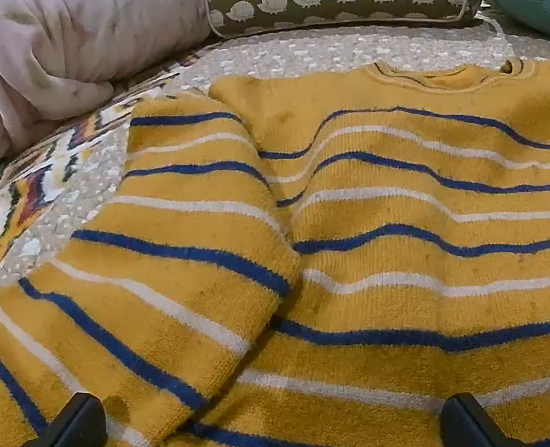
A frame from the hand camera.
What's the depth of the surface at [265, 377] in this frame? Use a full sentence. Answer: The z-distance from the camera to the surface at [265, 377] is 10.8 centimetres.
In this picture, how far from the camera is the sheep-print bolster near [343, 1]? Use a full sentence. Answer: The estimated depth of the sheep-print bolster near [343, 1] from the camera is 48.8 centimetres.
Estimate how far from the lens the yellow sweater near [472, 211] is. Use a full sentence. Answer: The yellow sweater near [472, 211] appears at a camera distance of 15.8 centimetres.
In three-dimensional space, how far apart are the yellow sweater near [472, 211] and the sheep-print bolster near [343, 1]? Use a full sentence. Answer: The straight-line distance between the yellow sweater near [472, 211] and the sheep-print bolster near [343, 1] is 45.0 centimetres.
